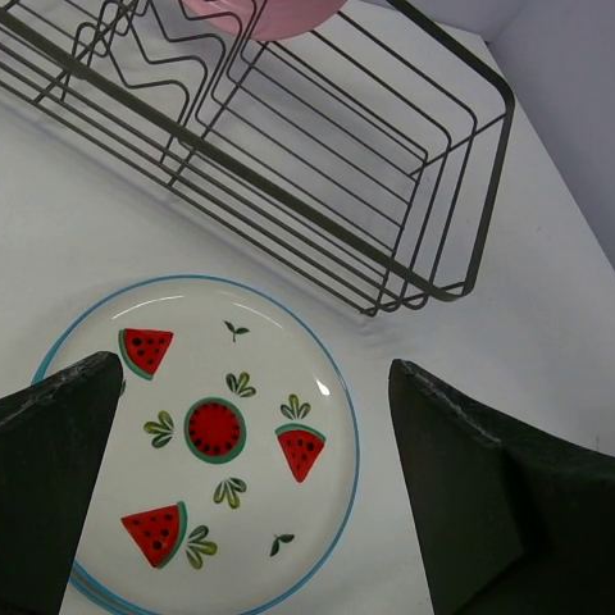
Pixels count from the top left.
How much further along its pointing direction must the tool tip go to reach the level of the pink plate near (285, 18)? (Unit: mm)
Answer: Roughly 395 mm ahead of the tips.
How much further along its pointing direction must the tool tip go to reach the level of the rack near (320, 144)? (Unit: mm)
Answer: Roughly 368 mm ahead of the tips.
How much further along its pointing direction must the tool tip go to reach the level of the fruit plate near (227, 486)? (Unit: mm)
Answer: Roughly 33 mm ahead of the tips.
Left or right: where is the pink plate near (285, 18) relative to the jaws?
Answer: My answer: right.
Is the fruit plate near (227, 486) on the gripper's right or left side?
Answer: Hmm, left.
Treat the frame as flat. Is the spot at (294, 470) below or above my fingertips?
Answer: The spot at (294, 470) appears below the fingertips in the frame.
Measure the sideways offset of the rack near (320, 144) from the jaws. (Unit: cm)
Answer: Roughly 5.2 cm right for the rack near (320, 144).
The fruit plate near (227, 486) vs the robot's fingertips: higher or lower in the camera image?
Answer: The fruit plate near (227, 486) is lower in the camera image.
